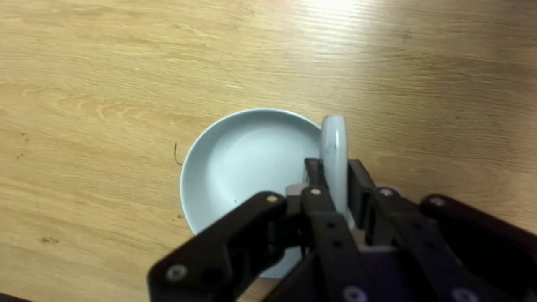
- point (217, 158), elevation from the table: 1.5 centimeters.
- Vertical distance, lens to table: 34.9 centimeters.
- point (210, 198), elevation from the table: 2.2 centimeters.
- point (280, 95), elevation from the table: 0.0 centimeters.
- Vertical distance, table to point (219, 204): 1.5 centimeters.
